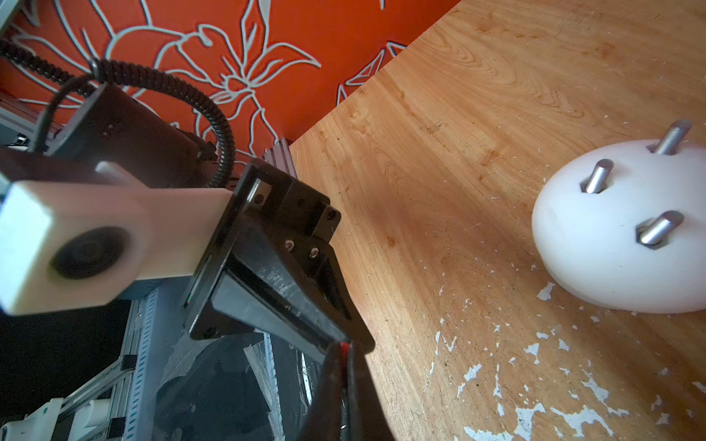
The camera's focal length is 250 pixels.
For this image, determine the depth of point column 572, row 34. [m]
0.345 meters
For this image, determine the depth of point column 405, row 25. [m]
0.542 meters
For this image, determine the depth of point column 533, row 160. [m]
0.303 meters
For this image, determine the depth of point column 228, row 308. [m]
0.128 meters
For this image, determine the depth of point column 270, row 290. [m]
0.121 meters
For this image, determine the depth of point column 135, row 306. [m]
0.654 meters
